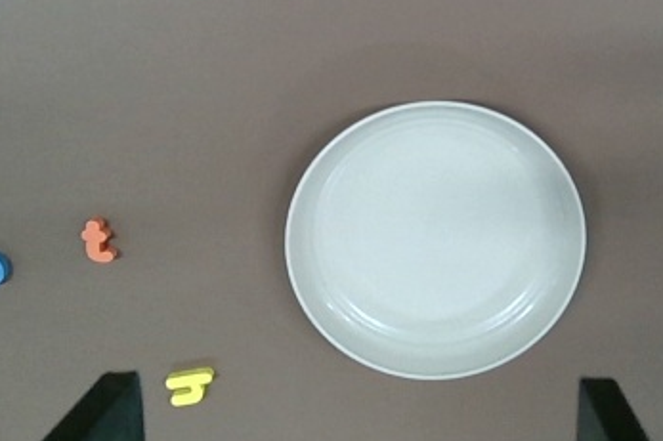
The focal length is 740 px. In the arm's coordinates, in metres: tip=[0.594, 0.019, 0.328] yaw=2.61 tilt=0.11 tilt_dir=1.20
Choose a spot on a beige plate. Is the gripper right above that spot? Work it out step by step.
Beige plate: at (434, 237)
Going straight down, the gripper lands at: (384, 110)
Error right in the picture ≈ 0.032 m
Error up in the picture ≈ -0.094 m
Picture right, in the arm's axes = (cos(yaw), sin(yaw)) = (cos(2.61), sin(2.61)) = (-0.862, 0.507)
Picture up, in the arm's axes = (-sin(yaw), cos(yaw)) = (-0.507, -0.862)
Move = error right × picture right + error up × picture up = 0.032 × (-0.862, 0.507) + (-0.094) × (-0.507, -0.862) = (0.020, 0.097) m
Target = tip + move = (0.594, 0.019) + (0.020, 0.097) = (0.614, 0.116) m
Distance to move = √(0.020² + 0.097²) = 0.099 m
Lined up (within 0.02 m)? 0.099 ≥ 0.02, so no
